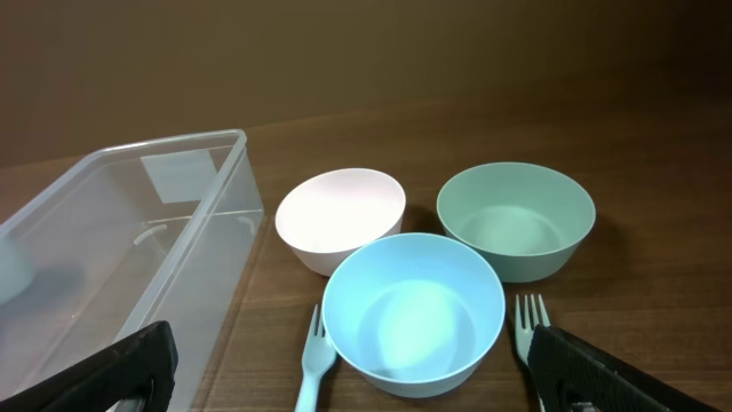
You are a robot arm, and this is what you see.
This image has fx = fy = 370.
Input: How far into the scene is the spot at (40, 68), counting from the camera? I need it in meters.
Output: Along the camera's viewing axis, the spot at (40, 68) is 0.583 meters out.
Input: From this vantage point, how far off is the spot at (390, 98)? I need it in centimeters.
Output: From the lens, the spot at (390, 98) is about 61.0 centimeters away.
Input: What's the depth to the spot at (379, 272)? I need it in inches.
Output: The estimated depth of the spot at (379, 272) from the camera is 11.7 inches.
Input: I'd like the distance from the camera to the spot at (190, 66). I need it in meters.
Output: The depth of the spot at (190, 66) is 0.581 meters.
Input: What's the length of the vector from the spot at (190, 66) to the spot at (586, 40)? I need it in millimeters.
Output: The straight-line distance between the spot at (190, 66) and the spot at (586, 40) is 608 millimeters.
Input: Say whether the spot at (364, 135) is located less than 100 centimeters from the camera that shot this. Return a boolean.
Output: True
